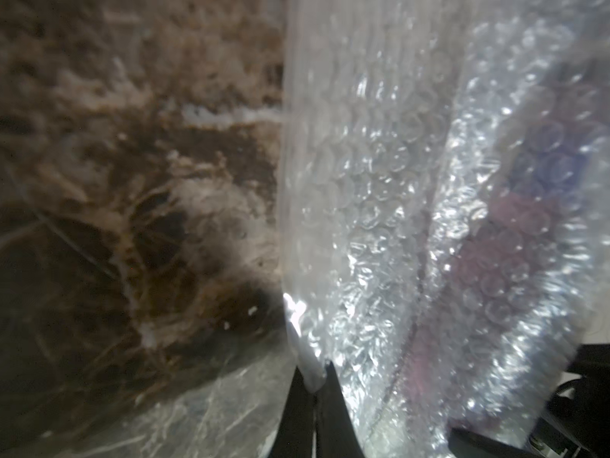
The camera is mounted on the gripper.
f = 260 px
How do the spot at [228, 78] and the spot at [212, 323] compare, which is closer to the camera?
spot at [228, 78]
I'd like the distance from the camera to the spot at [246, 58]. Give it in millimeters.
63
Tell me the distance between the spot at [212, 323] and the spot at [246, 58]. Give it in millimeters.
71
